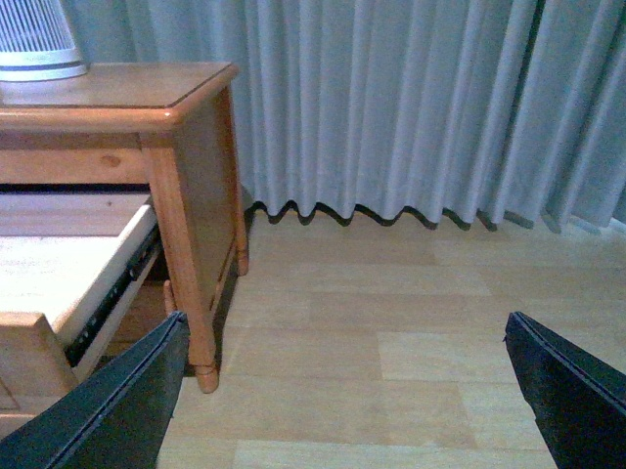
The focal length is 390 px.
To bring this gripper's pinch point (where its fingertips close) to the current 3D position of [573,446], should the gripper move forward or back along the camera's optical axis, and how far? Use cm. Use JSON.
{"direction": "back", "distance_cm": 2.2}

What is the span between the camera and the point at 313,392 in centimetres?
70.5

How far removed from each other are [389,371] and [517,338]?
2.297ft

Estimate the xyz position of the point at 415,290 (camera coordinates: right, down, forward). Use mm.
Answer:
(252, 128, 965)

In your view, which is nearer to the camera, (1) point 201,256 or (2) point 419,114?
(1) point 201,256

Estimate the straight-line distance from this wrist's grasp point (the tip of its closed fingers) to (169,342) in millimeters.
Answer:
42

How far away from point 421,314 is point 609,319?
0.426m

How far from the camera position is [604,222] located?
1.147m

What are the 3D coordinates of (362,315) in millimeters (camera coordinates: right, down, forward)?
(111, 173, 886)

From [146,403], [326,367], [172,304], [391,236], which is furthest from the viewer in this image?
[391,236]

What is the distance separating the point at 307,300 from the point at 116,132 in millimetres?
594

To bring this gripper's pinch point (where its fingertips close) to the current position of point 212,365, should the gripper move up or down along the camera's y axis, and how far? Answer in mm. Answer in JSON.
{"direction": "down", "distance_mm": 191}

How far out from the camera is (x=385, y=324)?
0.859 meters

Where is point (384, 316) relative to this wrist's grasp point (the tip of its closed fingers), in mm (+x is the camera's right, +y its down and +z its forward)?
(155, 152, 784)

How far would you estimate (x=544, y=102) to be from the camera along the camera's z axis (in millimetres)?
1024

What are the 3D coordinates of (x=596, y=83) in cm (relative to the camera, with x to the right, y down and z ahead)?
(71.8, -39.6, 98.0)

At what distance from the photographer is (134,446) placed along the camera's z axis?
3.02 inches

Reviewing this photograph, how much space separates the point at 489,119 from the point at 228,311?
82.6 cm

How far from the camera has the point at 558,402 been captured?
8.2 cm

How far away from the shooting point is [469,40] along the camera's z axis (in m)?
0.924

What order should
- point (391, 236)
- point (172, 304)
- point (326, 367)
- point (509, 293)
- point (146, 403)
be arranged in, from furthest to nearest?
point (391, 236) → point (509, 293) → point (326, 367) → point (172, 304) → point (146, 403)

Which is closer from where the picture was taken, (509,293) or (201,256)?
(201,256)

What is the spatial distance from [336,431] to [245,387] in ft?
0.603

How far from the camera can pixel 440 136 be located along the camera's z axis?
42.52 inches

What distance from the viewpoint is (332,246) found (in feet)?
3.706

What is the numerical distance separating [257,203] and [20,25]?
82.0cm

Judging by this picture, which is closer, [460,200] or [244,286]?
[244,286]
